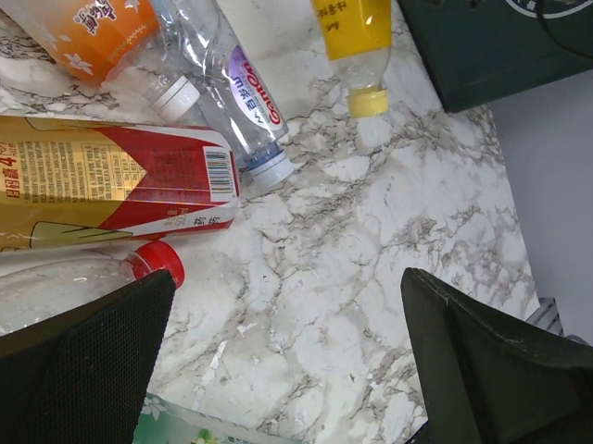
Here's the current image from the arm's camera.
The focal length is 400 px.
In the camera's view, which direction should the gripper travel to get farther from the yellow bottle at pixel x=355, y=20, left or right?
[A] right [B] left

B

Would turning the camera right reduce the error in centring the red cap at pixel x=156, y=256?
[A] yes [B] no

B

Would pulling the red cap at pixel x=156, y=256 toward the yellow bottle at pixel x=355, y=20 mean dragging it to the right in the image?
[A] yes [B] no

A

